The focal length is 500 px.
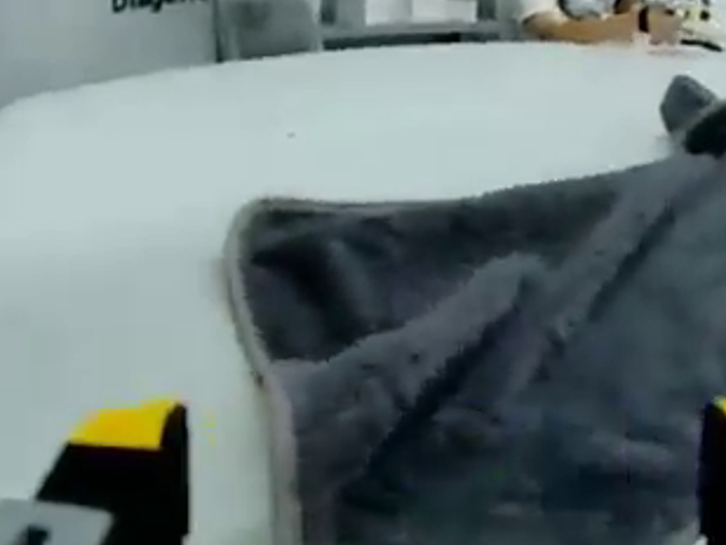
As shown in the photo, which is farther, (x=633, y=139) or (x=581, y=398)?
(x=633, y=139)

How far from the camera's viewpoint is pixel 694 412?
0.156 m

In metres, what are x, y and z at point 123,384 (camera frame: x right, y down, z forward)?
(-0.112, 0.055, 0.206)

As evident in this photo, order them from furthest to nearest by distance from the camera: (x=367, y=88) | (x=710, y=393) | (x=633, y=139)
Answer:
1. (x=367, y=88)
2. (x=633, y=139)
3. (x=710, y=393)

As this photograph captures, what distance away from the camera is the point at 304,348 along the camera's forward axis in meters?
0.211

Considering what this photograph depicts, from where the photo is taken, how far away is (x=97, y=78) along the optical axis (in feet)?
6.976

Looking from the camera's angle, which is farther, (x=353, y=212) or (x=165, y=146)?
(x=165, y=146)

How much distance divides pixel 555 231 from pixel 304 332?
0.153 metres

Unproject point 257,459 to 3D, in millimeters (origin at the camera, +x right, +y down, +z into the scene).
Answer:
(-42, 71, 175)

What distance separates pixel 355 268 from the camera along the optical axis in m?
0.249

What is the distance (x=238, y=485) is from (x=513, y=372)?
0.112 meters

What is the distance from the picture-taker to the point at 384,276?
0.811 feet

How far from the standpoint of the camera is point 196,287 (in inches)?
10.65

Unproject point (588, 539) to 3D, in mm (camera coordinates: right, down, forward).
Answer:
(62, 85, 124)

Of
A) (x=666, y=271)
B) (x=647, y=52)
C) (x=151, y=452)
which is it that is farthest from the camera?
(x=647, y=52)

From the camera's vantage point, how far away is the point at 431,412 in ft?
0.555

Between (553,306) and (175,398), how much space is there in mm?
173

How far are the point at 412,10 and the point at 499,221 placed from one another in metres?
2.239

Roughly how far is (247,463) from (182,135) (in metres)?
0.436

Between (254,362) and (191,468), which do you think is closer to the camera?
(191,468)

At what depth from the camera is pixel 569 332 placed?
0.664 ft

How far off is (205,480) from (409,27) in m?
2.353

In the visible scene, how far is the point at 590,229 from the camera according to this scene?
260 mm
